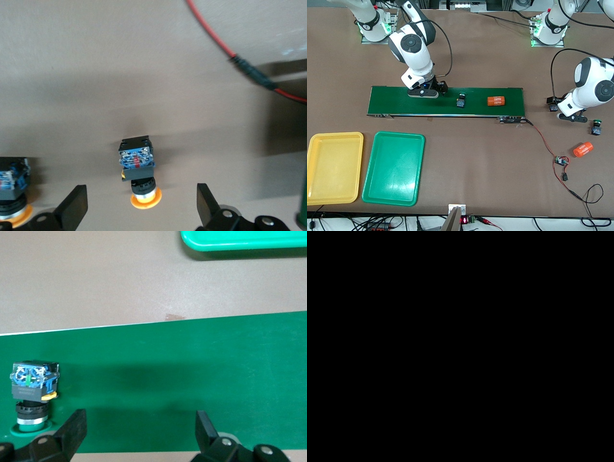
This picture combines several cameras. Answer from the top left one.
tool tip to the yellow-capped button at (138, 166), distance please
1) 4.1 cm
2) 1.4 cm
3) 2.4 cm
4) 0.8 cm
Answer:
1)
